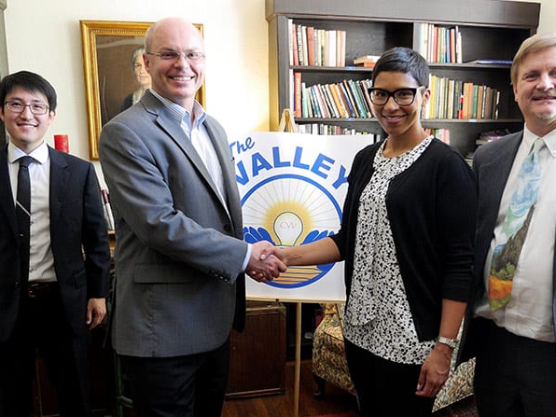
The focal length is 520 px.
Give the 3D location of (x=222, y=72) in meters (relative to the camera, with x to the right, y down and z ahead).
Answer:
(-0.35, -0.86, 3.31)

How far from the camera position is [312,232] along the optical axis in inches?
86.7

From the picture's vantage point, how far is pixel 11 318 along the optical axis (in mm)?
1909

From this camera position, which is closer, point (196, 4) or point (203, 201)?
point (203, 201)

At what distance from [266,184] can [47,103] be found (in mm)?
903

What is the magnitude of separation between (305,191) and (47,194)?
101 cm

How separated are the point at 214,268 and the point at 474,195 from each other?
71cm

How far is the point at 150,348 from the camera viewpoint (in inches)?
57.1

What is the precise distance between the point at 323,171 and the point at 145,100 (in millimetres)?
925

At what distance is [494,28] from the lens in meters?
3.60

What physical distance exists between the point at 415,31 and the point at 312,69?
2.36 ft

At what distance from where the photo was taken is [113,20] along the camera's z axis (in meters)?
3.10

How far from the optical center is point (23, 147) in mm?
1979

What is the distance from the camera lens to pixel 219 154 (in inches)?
64.3

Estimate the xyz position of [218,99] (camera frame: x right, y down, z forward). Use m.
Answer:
(-0.38, -0.70, 3.33)

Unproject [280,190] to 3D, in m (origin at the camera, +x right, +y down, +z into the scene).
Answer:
(0.01, -0.08, 2.22)

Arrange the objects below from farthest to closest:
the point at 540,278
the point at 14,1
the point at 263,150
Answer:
the point at 14,1 → the point at 263,150 → the point at 540,278

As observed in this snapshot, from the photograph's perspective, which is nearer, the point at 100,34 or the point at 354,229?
the point at 354,229

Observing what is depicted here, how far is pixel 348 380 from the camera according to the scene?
102 inches

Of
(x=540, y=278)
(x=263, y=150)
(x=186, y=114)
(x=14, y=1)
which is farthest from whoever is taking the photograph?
(x=14, y=1)

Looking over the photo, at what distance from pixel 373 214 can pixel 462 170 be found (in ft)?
0.81

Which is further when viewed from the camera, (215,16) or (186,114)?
(215,16)

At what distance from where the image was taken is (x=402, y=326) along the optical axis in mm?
1300
